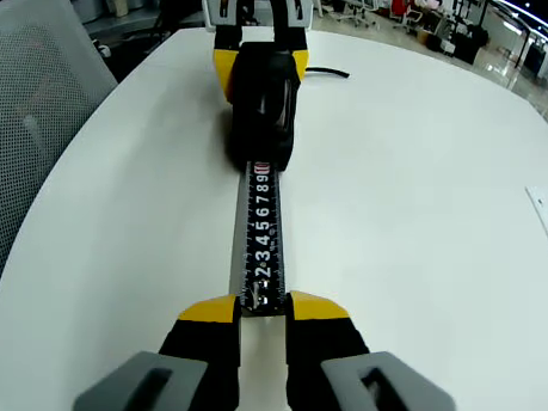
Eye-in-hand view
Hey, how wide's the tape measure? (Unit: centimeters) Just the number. 2.2
